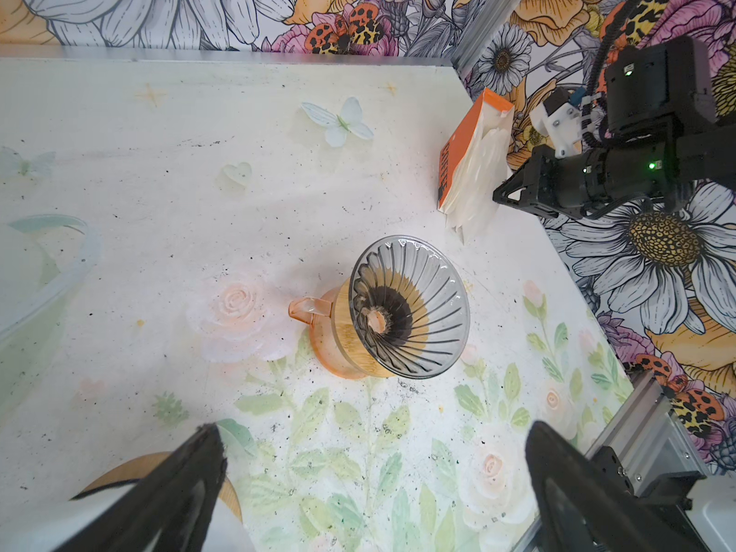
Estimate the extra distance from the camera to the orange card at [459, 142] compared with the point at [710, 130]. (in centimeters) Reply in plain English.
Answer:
by 23.9 cm
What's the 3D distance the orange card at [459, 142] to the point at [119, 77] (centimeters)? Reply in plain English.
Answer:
That's roughly 45.8 cm.
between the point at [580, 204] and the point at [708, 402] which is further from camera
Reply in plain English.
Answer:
It would be the point at [708, 402].
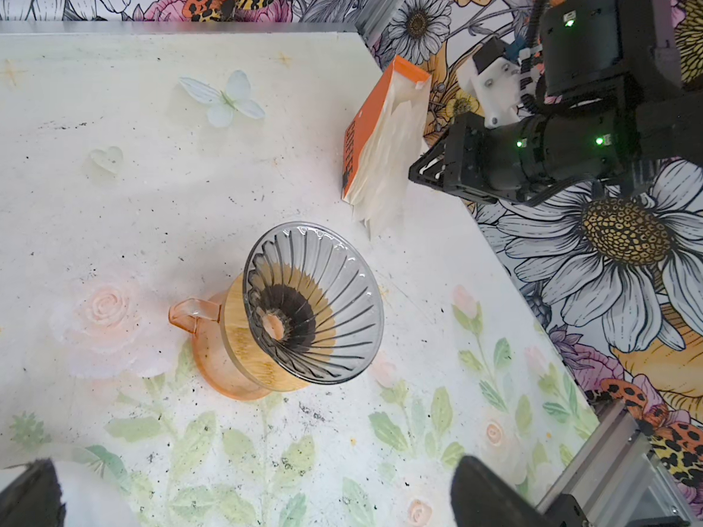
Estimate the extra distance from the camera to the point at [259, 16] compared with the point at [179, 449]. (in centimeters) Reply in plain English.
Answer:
by 30.9 cm
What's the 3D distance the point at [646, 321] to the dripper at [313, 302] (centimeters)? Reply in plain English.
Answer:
That's roughly 54.9 cm.
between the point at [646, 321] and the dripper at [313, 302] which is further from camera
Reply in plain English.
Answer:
It would be the point at [646, 321].
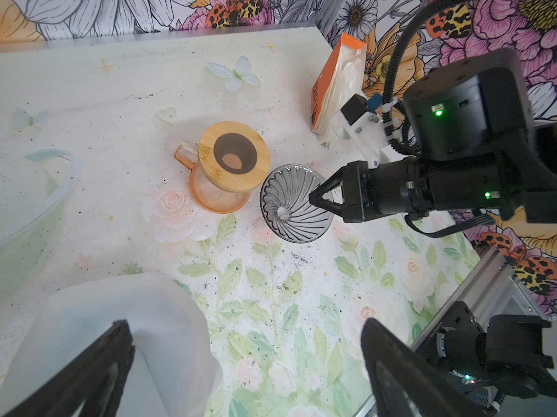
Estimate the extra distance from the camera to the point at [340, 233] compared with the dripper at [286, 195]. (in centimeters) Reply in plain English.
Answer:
by 9.6 cm
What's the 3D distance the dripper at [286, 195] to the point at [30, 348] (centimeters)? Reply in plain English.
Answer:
That's roughly 30.8 cm.
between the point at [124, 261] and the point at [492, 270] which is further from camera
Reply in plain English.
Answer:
It would be the point at [492, 270].
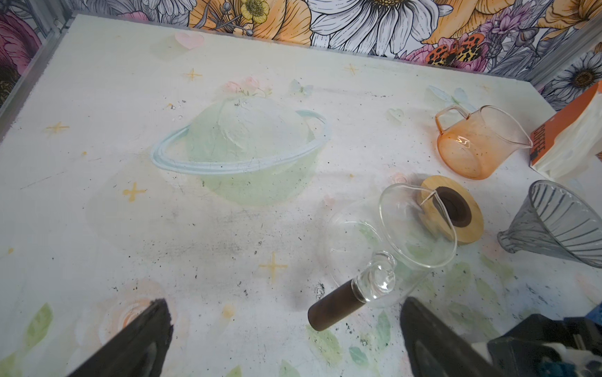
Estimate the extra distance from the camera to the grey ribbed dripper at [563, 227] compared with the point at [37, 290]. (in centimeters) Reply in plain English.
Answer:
by 14.5 cm
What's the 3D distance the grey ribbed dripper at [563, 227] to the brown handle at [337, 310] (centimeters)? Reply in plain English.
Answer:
That's roughly 36.3 cm.
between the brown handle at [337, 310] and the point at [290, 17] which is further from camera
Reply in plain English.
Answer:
It would be the point at [290, 17].
